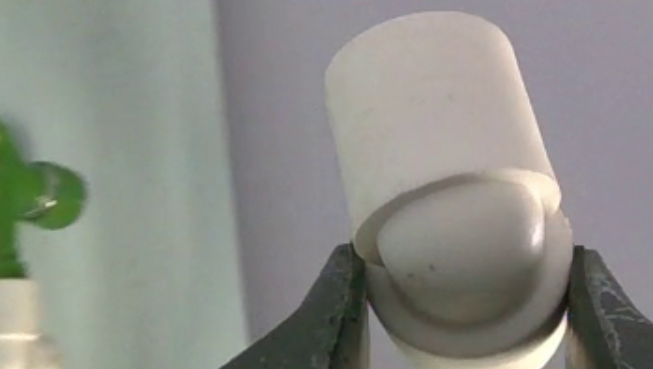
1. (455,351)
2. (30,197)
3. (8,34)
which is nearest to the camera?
(455,351)

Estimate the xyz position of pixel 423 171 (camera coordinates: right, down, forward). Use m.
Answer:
(0.015, -0.002, 0.118)

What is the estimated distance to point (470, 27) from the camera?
131 millimetres

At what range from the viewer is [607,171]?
2.769ft

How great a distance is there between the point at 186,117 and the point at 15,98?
254 mm

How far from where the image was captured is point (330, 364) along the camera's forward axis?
0.096m

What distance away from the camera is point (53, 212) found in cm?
50.2

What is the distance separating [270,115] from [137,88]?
0.274 m

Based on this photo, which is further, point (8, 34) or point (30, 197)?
point (8, 34)

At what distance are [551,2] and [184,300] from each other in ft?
1.684

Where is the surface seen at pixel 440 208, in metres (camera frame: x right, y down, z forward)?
(0.017, 0.004, 0.118)

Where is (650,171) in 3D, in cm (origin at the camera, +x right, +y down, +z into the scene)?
(35.3, -1.4, 83.1)

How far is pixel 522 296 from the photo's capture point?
12.3 centimetres

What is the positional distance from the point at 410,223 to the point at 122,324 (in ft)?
1.730

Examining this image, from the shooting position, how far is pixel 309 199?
3.049 feet

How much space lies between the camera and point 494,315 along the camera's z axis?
0.124 m

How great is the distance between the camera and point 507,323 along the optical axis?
12.5cm

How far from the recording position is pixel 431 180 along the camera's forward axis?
11.7 centimetres

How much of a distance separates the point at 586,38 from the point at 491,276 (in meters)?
0.822

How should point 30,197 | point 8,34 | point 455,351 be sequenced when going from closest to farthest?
point 455,351
point 30,197
point 8,34

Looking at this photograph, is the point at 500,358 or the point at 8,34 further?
the point at 8,34

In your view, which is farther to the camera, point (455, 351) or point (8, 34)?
point (8, 34)
